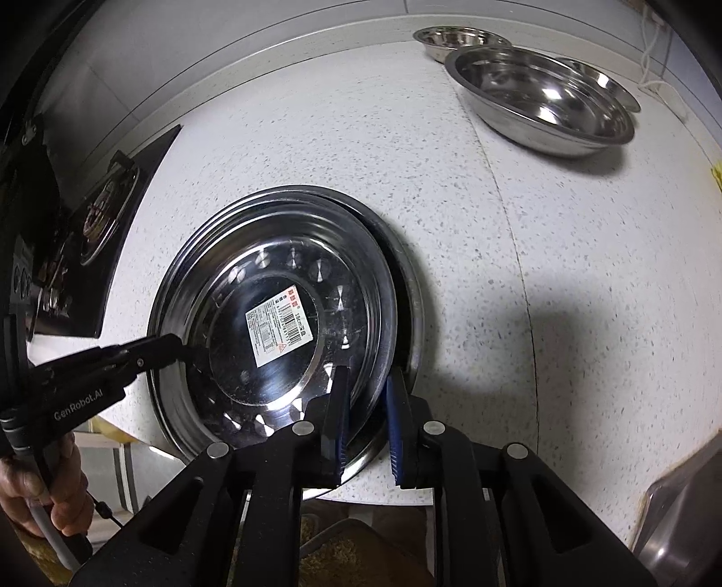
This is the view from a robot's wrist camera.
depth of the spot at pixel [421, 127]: 8.0in
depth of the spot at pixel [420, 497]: 4.8in
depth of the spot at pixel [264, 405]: 5.8in
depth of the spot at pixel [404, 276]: 5.6in
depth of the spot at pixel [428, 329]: 6.0in
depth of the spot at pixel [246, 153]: 9.8in
